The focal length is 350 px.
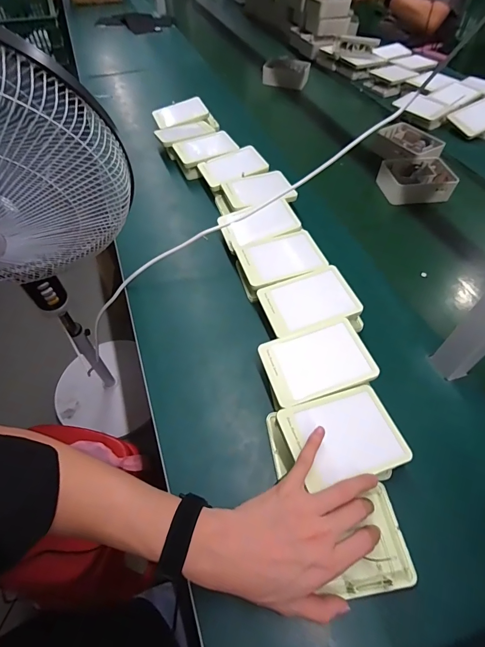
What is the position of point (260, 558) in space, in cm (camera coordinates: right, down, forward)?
(1.6, 20.9, 31.1)

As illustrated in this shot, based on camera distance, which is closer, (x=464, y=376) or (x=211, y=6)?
(x=464, y=376)

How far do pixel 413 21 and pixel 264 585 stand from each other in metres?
1.811

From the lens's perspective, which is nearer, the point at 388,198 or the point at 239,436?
the point at 239,436

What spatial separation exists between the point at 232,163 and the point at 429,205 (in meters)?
0.440

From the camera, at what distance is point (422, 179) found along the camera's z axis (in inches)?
30.42

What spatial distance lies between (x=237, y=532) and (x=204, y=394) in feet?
0.706

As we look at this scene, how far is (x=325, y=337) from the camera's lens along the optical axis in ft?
1.610

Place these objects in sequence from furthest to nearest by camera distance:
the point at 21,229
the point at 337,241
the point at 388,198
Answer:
the point at 388,198 > the point at 337,241 > the point at 21,229

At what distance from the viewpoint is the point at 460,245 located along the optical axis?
0.692 m

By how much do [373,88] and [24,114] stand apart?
1.084 meters

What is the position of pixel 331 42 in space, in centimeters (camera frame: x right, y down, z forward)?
(30.8, -97.2, 120.7)

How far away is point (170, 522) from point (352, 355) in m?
0.296

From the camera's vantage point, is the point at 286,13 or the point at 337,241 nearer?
the point at 337,241

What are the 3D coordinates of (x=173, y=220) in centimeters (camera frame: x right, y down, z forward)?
(-14.8, -22.3, 75.4)

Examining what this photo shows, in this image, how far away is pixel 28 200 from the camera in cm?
49.6

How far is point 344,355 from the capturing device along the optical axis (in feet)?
1.547

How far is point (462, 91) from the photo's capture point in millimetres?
996

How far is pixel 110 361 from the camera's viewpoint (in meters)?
1.271

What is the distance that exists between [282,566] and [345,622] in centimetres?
10.3

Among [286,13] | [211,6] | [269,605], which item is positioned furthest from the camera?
[211,6]

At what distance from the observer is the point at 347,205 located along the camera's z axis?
2.474 ft

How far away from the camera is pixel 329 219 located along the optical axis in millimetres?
725
